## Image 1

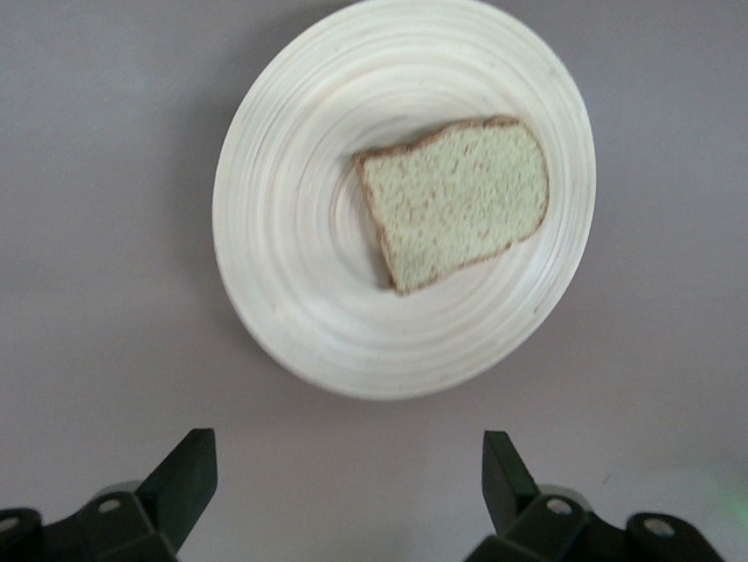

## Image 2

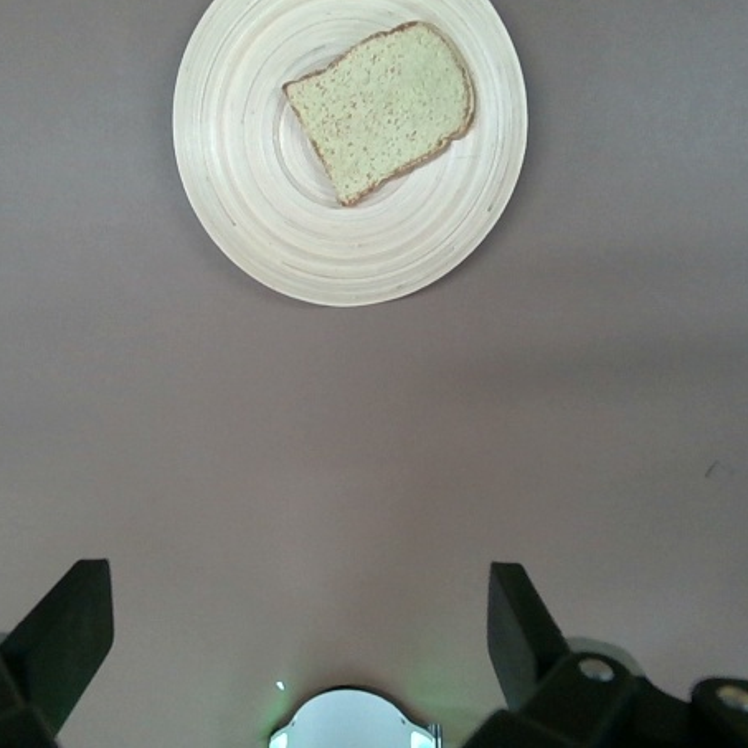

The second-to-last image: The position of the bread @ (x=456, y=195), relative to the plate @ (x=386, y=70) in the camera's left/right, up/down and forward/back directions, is 5.6 cm to the right, 7.9 cm down and 4.1 cm forward.
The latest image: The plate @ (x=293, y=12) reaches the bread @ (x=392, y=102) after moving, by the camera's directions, 8.5 cm to the right, 7.7 cm down and 0.2 cm forward.
